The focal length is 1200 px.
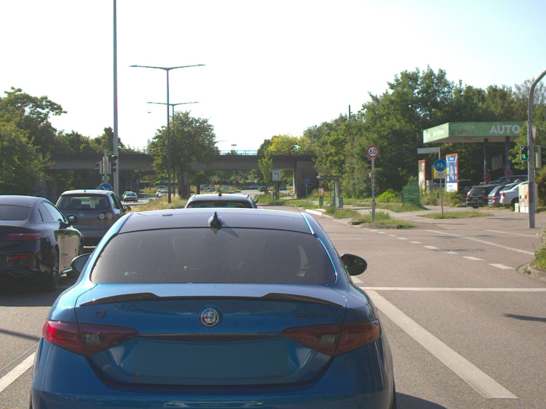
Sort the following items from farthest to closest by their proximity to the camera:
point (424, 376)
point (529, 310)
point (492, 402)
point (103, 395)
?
point (529, 310) > point (424, 376) > point (492, 402) > point (103, 395)

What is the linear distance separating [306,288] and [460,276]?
16.3 m

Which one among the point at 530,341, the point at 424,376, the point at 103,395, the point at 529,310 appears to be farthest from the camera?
the point at 529,310

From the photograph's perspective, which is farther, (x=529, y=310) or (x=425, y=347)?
(x=529, y=310)

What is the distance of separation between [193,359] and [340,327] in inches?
26.6

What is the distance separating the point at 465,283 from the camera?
2005 cm

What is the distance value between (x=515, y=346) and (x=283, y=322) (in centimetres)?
738

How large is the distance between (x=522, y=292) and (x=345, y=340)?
1362 centimetres

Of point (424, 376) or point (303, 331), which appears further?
point (424, 376)

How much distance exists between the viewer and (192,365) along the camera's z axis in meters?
5.22

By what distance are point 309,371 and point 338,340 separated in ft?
0.70

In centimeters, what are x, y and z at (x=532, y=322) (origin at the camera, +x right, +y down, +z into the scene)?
(312, 141, 1442)

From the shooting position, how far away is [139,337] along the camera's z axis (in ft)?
17.4

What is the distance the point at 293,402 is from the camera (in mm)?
5311

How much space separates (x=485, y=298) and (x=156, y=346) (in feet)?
41.4

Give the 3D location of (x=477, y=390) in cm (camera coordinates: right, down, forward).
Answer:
(160, 145, 939)

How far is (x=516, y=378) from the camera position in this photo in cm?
996

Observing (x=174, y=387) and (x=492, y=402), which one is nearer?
(x=174, y=387)

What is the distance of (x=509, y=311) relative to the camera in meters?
15.7

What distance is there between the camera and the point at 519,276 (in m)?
21.7

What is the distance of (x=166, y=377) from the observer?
5.29 metres

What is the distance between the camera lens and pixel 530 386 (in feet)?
31.5

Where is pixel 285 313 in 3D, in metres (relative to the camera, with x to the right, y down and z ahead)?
(0.06, 0.49, 5.37)
